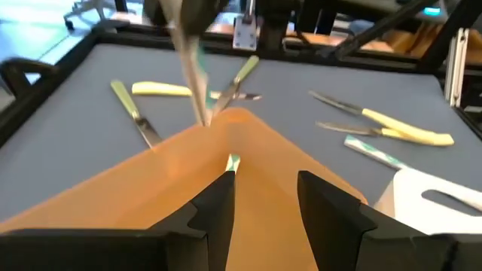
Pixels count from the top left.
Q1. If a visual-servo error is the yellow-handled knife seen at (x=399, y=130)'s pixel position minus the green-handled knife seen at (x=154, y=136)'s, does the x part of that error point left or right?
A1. right

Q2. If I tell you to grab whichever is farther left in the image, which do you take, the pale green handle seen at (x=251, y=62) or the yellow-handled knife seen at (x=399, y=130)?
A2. the pale green handle

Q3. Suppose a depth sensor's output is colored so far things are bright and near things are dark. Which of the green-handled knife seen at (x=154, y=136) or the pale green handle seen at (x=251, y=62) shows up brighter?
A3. the pale green handle

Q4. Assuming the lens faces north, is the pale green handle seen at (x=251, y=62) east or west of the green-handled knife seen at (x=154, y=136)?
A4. east

